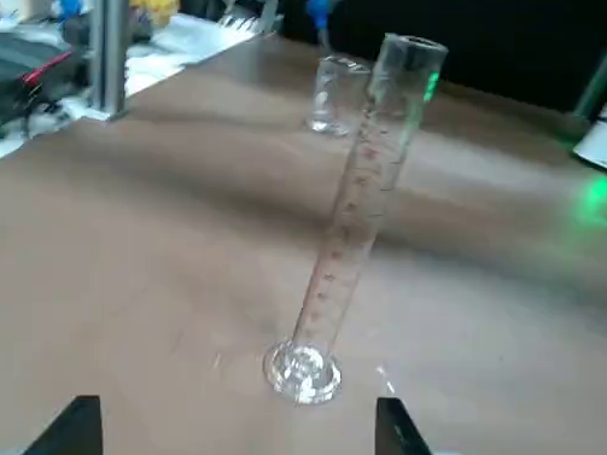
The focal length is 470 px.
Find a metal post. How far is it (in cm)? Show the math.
Position in the image: (109, 29)
Endpoints: (91, 37), (127, 37)
Span in pixels = 127 − 91 = 36 px
Real span ≈ 4.9 cm
Distance from the camera = focal length × real span / span in pixels = 470 × 4.9 / 36 = 64.0 cm
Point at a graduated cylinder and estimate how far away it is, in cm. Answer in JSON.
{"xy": [352, 227], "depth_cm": 27.6}
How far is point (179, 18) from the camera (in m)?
1.594
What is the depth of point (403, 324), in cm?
43.6
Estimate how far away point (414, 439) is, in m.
0.113
